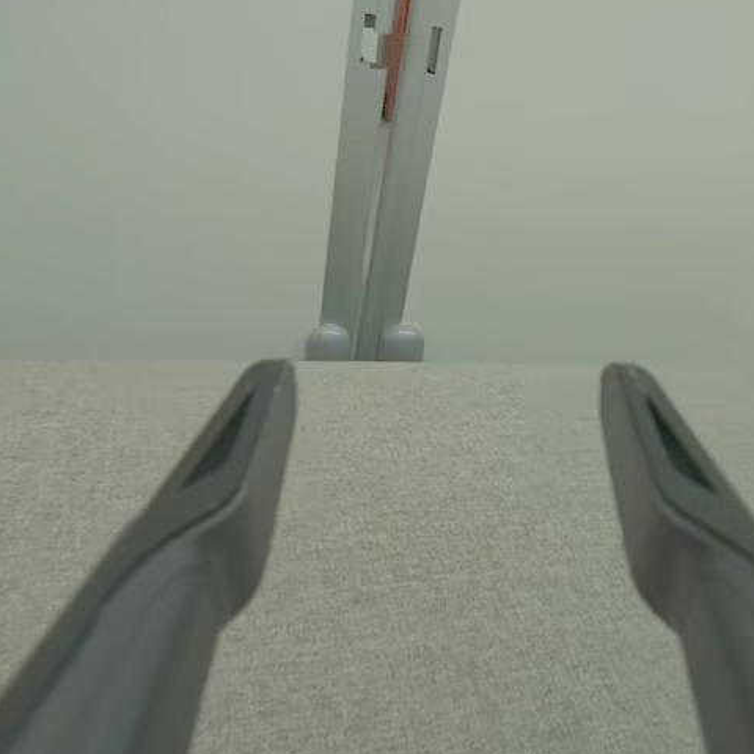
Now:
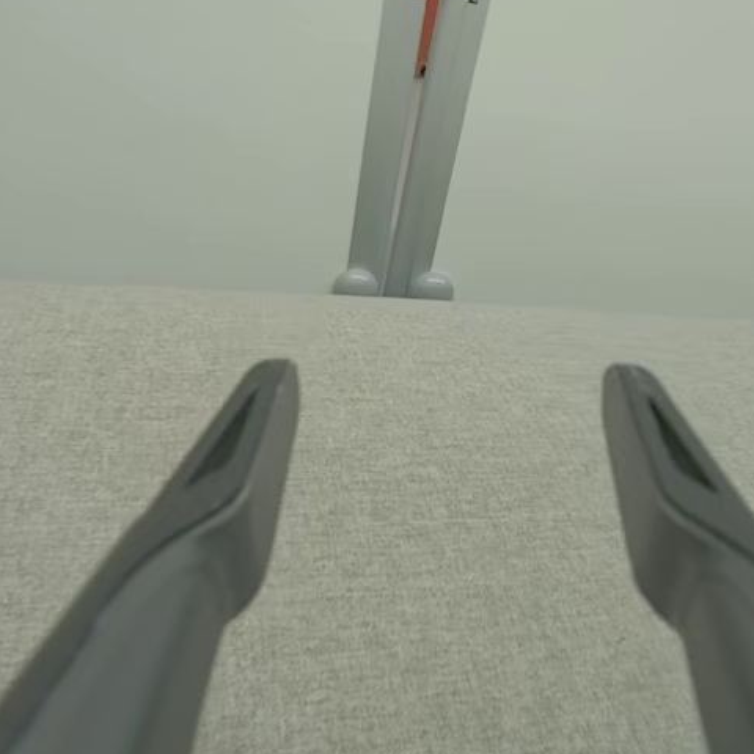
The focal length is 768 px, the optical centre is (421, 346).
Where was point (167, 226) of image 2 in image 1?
[144, 290]
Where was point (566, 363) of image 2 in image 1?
[513, 424]
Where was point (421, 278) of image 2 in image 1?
[392, 331]
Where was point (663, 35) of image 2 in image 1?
[613, 95]
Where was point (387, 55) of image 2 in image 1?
[351, 123]
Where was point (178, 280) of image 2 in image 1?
[156, 341]
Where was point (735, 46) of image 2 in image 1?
[683, 103]
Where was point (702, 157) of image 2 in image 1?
[658, 207]
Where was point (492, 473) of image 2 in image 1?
[437, 537]
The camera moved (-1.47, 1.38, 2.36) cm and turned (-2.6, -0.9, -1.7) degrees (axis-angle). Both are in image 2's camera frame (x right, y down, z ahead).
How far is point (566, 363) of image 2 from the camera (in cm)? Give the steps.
Same point in image 1: (513, 424)
Lens distortion: small
With the camera's turn undone = (513, 424) rotated by (2.6, 0.9, 1.7) degrees = (523, 392)
Shift in x = 523 − 566 = -43 px
Pixels from centre = 523 − 421 = 102 px
Depth = (focal length × move right − pixels from centre × move ahead) ÷ shift = (768 × (-1.47) − 102 × 2.36) ÷ (-43) = (-1128.96 − 240.72) ÷ (-43) = -1369.68 ÷ (-43) = 31.9 cm
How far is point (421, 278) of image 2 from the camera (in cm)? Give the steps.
Same point in image 1: (392, 331)
Lens distortion: small
With the camera's turn undone = (392, 331) rotated by (2.6, 0.9, 1.7) degrees = (405, 295)
Shift in y = 295 − 278 = 17 px
Pixels from centre = 295 − 346 = -51 px
Depth = (focal length × move down − pixels from centre × move ahead) ÷ shift = (768 × 1.38 − (-51) × 2.36) ÷ 17 = (1059.84 − (-120.36)) ÷ 17 = 1180.2 ÷ 17 = 69.4 cm
